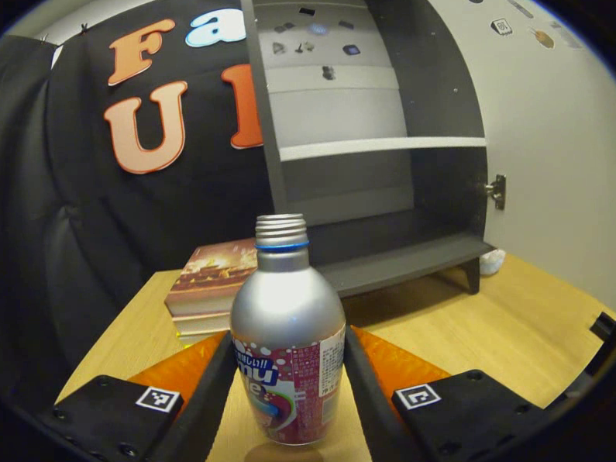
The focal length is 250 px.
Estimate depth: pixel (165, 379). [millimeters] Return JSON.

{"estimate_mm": 78}

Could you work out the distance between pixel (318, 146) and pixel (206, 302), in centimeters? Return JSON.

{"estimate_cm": 32.4}

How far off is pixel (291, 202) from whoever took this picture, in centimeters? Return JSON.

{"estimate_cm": 53.8}

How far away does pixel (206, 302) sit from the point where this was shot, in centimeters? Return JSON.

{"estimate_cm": 37.4}

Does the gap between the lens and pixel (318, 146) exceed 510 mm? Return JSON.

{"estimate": false}

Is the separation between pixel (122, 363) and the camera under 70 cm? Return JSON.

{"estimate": true}

